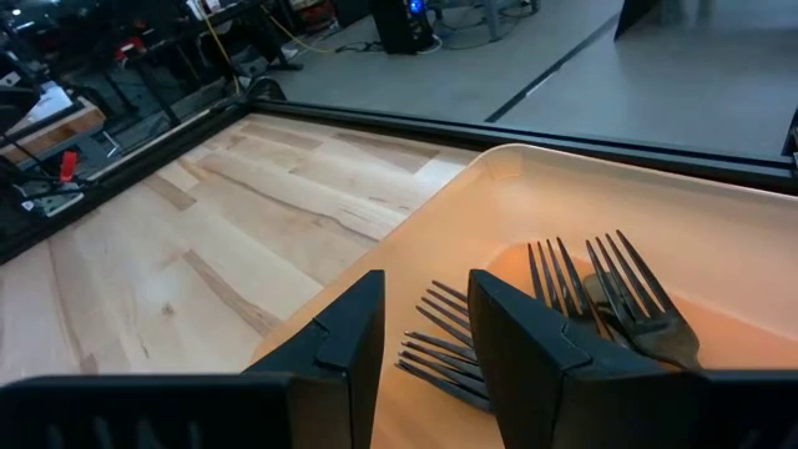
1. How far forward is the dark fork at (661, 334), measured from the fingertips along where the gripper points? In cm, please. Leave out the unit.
5.7
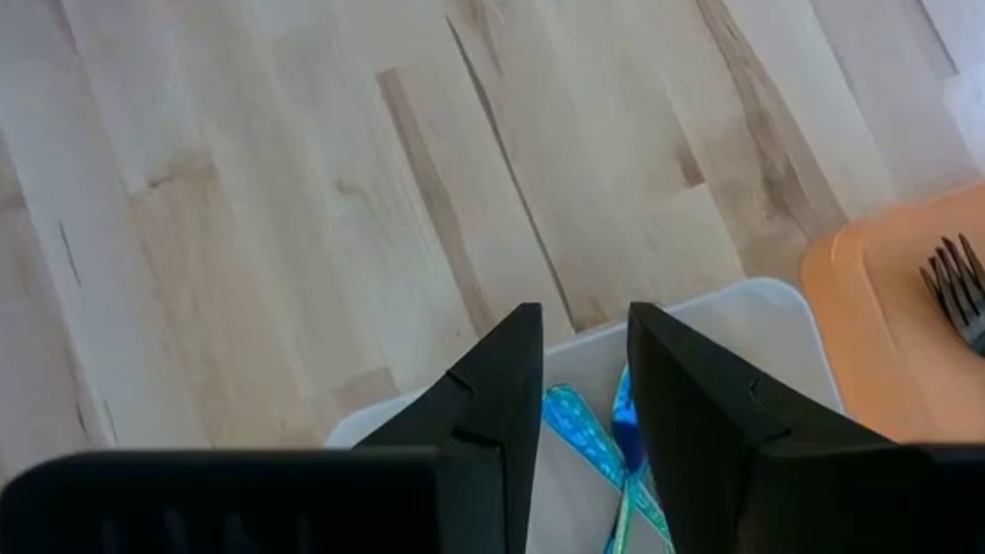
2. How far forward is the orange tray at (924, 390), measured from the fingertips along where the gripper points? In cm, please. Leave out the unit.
13.2
